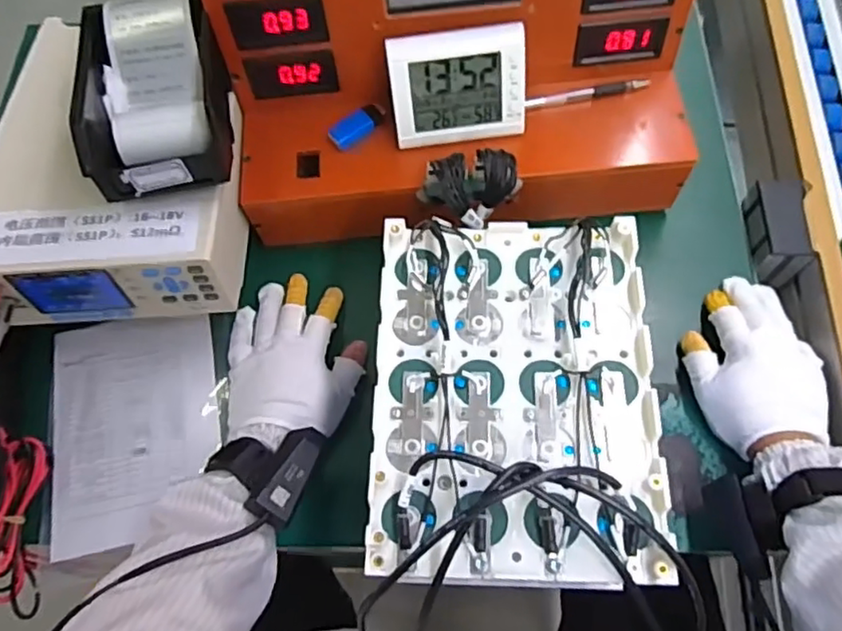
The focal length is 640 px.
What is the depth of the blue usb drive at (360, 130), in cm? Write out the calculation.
Endpoints: (333, 144), (381, 108)
Actual size ~ 5.4 cm
Apparent size = sqrt((381 - 333)**2 + (144 - 108)**2) = 60 px
Depth = focal length * actual size / apparent size = 640 * 5.4 / 60 = 57.6 cm
